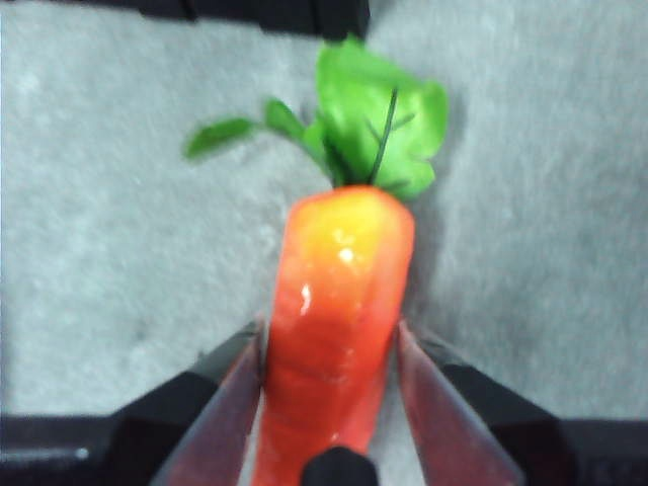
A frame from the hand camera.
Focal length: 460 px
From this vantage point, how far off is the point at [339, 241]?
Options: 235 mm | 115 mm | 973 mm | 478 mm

115 mm

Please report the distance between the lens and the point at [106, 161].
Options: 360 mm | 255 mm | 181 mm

181 mm

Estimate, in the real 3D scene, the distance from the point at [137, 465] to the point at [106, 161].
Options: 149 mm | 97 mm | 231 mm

149 mm

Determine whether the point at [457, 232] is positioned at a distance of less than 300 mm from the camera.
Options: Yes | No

Yes

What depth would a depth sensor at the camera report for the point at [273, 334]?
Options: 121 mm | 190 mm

121 mm

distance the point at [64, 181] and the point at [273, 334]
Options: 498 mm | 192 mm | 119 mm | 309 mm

119 mm

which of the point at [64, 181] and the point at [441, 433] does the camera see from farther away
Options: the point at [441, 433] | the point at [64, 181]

the point at [64, 181]

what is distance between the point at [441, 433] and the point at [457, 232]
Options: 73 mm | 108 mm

73 mm

